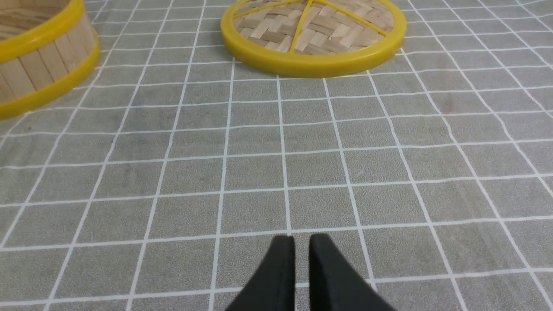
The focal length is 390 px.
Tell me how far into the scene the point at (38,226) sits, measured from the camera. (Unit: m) 0.278 meters
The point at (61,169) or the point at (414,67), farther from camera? the point at (414,67)
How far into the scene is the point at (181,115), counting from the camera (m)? 0.369 meters
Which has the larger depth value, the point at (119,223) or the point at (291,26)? the point at (291,26)
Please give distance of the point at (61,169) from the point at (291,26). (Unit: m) 0.270 meters
